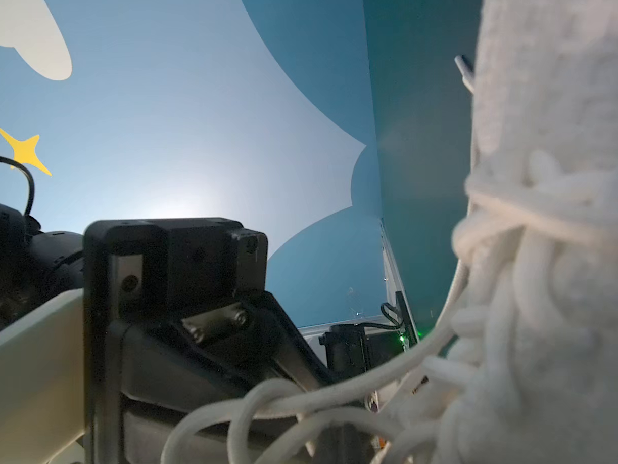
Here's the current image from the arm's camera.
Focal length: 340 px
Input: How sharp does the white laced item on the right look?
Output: Soft and somewhat blurry
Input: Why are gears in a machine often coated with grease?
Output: Grease reduces friction and wear between the teeth.
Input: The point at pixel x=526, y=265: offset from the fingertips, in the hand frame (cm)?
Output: right: 3.2, up: 6.0, back: 1.4
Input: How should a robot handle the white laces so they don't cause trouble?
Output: Move slowly and keep the loose loops from snagging on the gripper's moving parts.
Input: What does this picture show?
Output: A close-up of a white item with thick white laces beside a black mechanical part, with a blue wall decorated with cloud-like shapes and a yellow star behind them.
